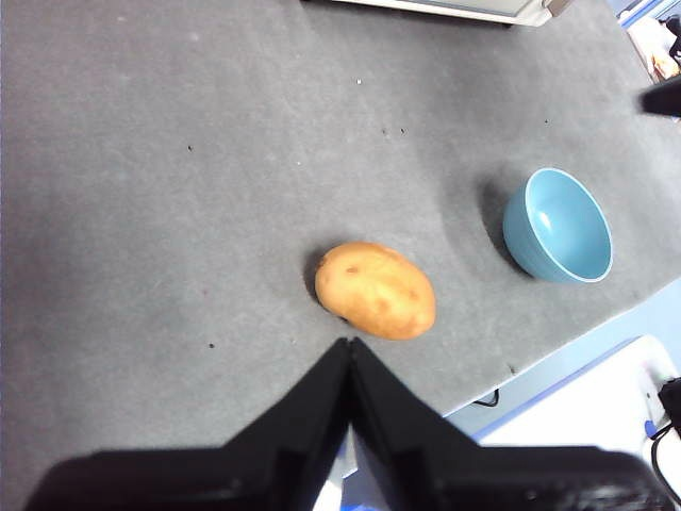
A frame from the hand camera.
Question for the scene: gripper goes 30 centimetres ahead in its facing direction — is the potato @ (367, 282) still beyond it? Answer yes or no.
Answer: No.
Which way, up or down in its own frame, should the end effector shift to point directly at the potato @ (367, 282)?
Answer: Down.
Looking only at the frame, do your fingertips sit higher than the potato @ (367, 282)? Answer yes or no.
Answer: No.
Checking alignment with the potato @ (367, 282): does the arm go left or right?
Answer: Right.
